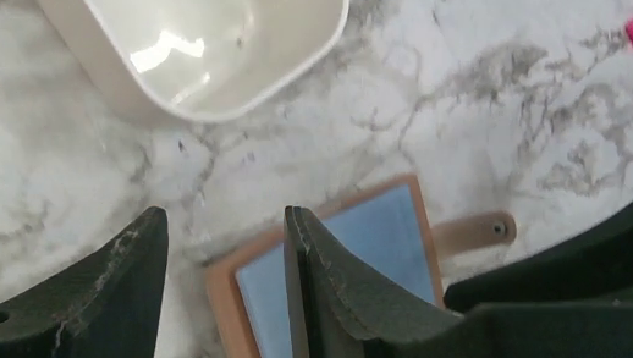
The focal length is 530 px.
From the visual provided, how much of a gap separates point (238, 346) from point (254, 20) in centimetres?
16.9

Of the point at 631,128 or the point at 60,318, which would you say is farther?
the point at 631,128

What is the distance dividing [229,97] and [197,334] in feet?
0.407

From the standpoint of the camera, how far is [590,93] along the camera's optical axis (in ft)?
1.443

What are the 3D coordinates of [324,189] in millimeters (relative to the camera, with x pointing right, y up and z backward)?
(4, -6, -313)

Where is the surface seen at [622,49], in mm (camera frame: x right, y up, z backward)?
(251, 108, -461)

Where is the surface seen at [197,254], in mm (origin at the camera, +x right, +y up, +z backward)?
(-63, -39, -273)

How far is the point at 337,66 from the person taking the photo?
12.43 inches

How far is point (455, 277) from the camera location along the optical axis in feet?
1.206

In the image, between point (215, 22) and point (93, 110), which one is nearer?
point (93, 110)

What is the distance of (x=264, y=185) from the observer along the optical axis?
0.293 metres

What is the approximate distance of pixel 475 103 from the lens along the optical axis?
1.230ft

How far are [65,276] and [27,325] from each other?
0.026 metres

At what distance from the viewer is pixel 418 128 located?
34.9 centimetres

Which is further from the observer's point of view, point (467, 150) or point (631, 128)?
point (631, 128)

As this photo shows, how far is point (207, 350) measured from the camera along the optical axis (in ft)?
0.910

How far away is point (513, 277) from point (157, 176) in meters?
0.174

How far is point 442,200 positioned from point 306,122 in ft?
0.374

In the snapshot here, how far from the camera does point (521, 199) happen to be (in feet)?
1.311

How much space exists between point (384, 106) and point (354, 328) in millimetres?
277

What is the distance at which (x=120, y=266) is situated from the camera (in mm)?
94

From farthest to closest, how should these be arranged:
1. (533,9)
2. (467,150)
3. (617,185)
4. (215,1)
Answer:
(617,185)
(533,9)
(467,150)
(215,1)

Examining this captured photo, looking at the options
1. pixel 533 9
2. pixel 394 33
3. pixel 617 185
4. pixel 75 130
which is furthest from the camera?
pixel 617 185
